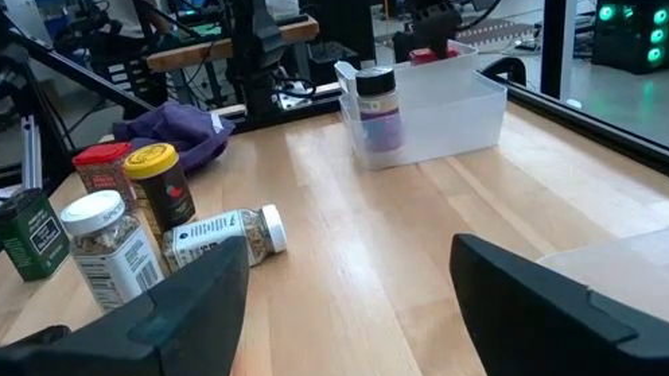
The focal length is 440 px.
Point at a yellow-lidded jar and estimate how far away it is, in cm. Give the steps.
Pixel: (151, 166)
Edge pixels: (144, 147), (177, 224)
Span in the image = √((177 − 144)² + (224 − 147)²) = 84 px
True span ≈ 8.1 cm
Distance = focal length × true span ÷ span in the image = 440 × 8.1 ÷ 84 = 42.4 cm
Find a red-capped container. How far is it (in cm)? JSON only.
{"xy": [97, 162], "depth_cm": 53.7}
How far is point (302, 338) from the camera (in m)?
0.321
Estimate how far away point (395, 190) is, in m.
0.484
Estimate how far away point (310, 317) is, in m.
0.339
